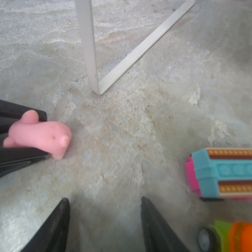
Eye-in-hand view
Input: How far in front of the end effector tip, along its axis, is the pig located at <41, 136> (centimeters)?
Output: 1.8 cm.
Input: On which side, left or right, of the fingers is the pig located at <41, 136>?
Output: Going by the photo, left.
